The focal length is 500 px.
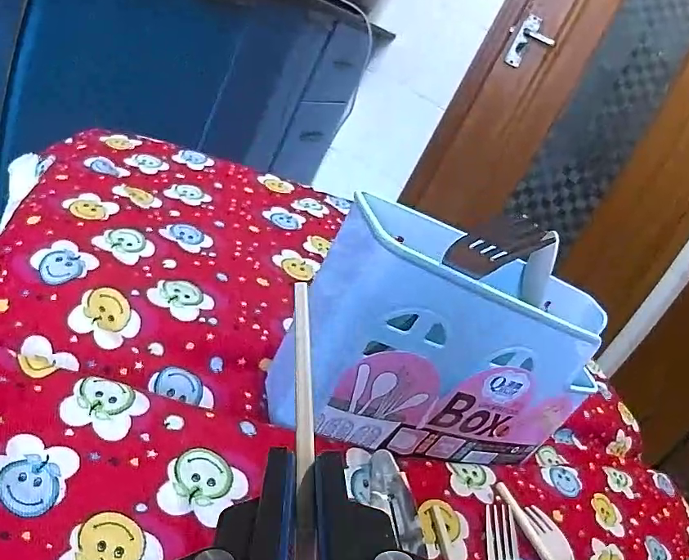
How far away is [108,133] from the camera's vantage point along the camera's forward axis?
0.444 metres

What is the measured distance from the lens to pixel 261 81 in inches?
39.78

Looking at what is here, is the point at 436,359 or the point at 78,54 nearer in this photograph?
the point at 436,359

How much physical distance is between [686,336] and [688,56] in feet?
2.749

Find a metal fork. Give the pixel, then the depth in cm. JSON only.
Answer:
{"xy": [501, 546], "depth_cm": 23.5}

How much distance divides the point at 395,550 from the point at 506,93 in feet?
4.968

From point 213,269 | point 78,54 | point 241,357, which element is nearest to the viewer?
point 241,357

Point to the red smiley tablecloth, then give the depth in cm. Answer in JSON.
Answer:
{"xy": [76, 395], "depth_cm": 19.7}

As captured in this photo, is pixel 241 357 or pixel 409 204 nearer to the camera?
pixel 241 357

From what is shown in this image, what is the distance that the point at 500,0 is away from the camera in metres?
1.324

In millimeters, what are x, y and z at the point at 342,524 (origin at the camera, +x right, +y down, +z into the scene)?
(0, 47, 89)

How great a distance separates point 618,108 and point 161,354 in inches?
59.04

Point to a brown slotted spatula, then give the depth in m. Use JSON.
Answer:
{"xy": [501, 248], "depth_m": 0.210}

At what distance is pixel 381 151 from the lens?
1.617 m

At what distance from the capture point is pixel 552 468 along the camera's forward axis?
0.317 m

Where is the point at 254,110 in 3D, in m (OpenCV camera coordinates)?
(-0.193, -0.377, 1.063)

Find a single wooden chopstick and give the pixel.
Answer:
(302, 370)

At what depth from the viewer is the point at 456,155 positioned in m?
1.498

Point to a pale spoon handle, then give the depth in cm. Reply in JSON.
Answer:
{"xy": [539, 272], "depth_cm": 27.5}

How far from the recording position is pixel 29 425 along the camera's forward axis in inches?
6.88

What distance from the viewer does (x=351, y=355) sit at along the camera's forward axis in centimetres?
22.8

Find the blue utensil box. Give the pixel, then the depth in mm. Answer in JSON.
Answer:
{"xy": [427, 362], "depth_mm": 231}

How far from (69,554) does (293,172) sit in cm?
143.6
